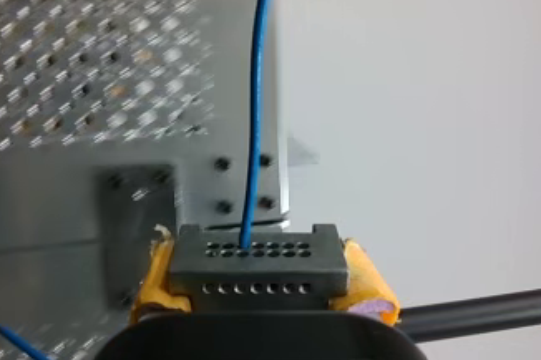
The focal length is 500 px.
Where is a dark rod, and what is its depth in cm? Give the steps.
Position in the image: (438, 322)
Opposite edges: (496, 295), (501, 330)
Apparent span = sqrt((501 - 496)**2 + (330 - 295)**2) = 35 px
True span ~ 3.0 cm
Distance = focal length * true span / apparent span = 500 * 3.0 / 35 = 42.9 cm
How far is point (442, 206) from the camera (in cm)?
40.0
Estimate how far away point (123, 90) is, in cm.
33.5
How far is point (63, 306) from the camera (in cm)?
34.5
